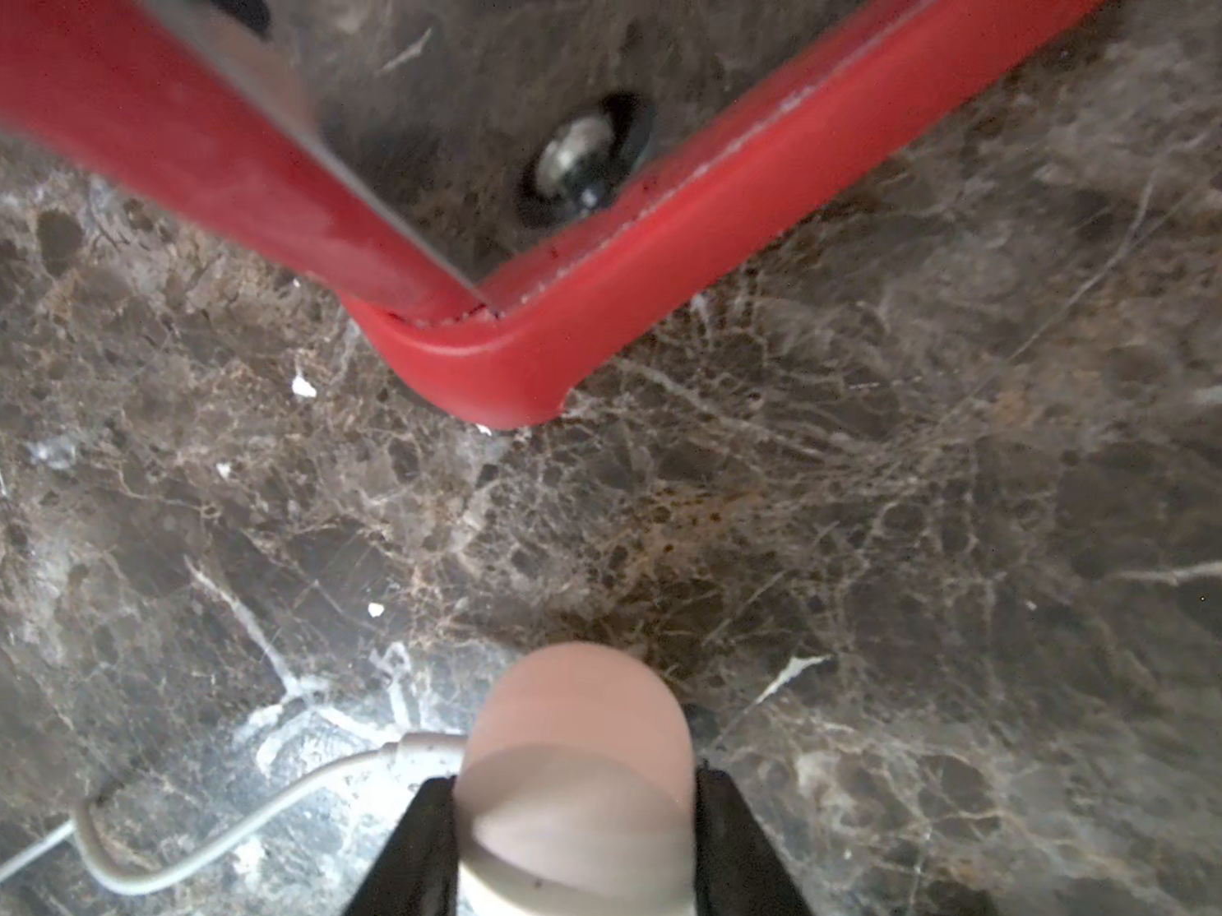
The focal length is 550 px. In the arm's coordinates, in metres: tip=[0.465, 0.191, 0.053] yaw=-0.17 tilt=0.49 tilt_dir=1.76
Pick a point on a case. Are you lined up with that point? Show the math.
Case: pixel (579, 855)
Where the gripper would land: (579, 805)
Error right in the image ≈ 0.003 m
Error up in the image ≈ 0.001 m
Image right, in the arm's axes = (cos(yaw), sin(yaw)) = (cos(-0.17), sin(-0.17)) = (0.986, -0.169)
Image up, in the arm's axes = (-sin(yaw), cos(yaw)) = (0.169, 0.986)
Move = error right * image right + error up * image up = 0.003 * (0.986, -0.169) + 0.001 * (0.169, 0.986) = (0.003, 0.000) m
Target = tip + move = (0.465, 0.191) + (0.003, 0.000) = (0.468, 0.191) m
Length of the move = sqrt(0.003^2 + 0.000^2) = 0.003 m
Lined up (within 0.02 m)? 0.003 < 0.02, so yes
